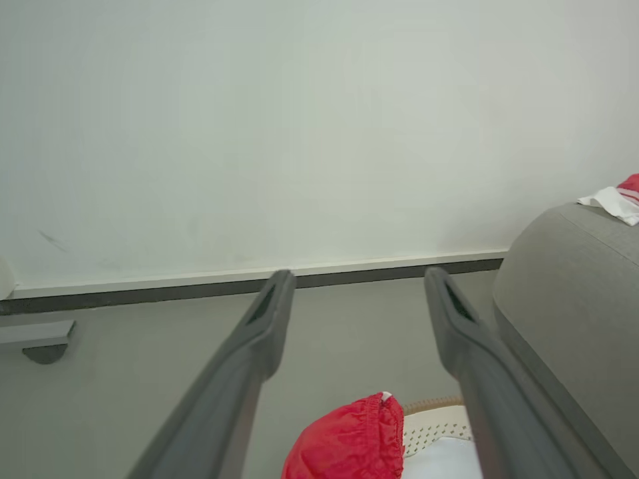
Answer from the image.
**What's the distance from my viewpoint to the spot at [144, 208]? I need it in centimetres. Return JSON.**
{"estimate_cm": 65.9}

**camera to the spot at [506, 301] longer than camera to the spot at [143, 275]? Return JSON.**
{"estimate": false}

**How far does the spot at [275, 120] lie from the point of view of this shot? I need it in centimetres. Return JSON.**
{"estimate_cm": 61.0}

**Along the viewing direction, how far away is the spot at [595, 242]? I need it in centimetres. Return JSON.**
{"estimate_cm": 44.4}

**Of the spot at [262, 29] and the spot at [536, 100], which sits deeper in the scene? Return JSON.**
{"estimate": "spot at [536, 100]"}

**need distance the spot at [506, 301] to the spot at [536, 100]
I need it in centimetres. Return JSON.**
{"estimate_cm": 43.8}

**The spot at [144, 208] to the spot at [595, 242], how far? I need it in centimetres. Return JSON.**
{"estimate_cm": 78.2}

